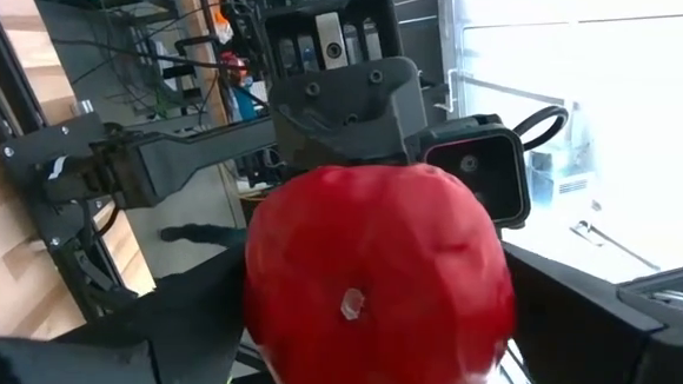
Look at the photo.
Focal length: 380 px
A string stretched from pixel (529, 263) to pixel (534, 224) would measure eleven feet.
Measured from the camera, pixel (98, 37) is seven feet away.
Pixel (612, 244) lies at roughly nine feet from the camera.
Pixel (470, 40) lies at roughly thirteen feet from the camera.
Judging by eye, pixel (499, 78) is twelve feet from the camera.
From where the picture was taken, pixel (534, 224) is about ten feet away.
